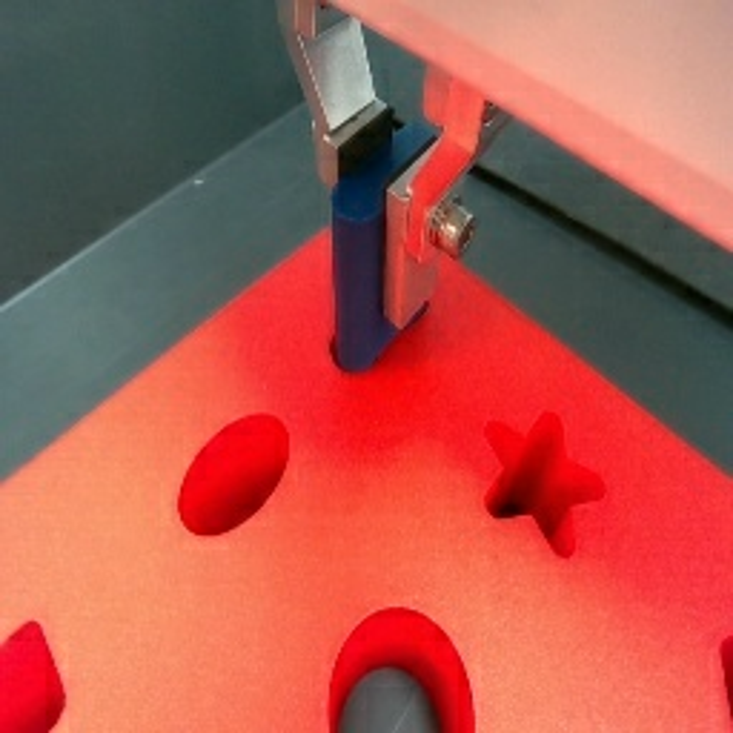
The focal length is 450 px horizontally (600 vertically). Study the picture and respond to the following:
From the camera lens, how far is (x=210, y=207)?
11.32 inches

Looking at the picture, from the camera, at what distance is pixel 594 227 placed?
0.870 feet

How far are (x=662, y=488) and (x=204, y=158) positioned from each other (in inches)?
11.62

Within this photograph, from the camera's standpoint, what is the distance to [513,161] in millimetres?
287

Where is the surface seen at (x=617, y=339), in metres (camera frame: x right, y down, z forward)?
(0.135, -0.011, 0.232)

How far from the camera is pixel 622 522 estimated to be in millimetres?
131

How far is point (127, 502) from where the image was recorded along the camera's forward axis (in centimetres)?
13.5

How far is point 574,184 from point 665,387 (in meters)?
0.11

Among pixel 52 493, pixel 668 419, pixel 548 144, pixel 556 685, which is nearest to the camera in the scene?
pixel 556 685

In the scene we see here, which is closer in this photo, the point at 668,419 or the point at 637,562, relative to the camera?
the point at 637,562

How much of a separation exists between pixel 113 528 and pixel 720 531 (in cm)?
17.8

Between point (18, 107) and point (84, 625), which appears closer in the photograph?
point (84, 625)

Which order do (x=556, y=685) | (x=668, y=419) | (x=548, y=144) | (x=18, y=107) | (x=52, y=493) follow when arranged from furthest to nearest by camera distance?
1. (x=548, y=144)
2. (x=18, y=107)
3. (x=668, y=419)
4. (x=52, y=493)
5. (x=556, y=685)

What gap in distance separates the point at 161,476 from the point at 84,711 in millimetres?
49

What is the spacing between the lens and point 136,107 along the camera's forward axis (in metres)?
0.27

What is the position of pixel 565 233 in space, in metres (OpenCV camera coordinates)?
(0.128, -0.062, 0.275)

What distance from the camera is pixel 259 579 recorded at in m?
0.12

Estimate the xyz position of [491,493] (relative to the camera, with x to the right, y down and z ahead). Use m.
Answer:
(0.041, 0.029, 0.136)

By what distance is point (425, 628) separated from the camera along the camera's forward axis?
0.397 ft

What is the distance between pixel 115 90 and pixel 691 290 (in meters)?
0.34

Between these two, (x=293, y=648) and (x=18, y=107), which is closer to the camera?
(x=293, y=648)

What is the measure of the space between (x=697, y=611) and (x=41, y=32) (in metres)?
0.33

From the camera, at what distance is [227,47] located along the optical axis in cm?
29.6
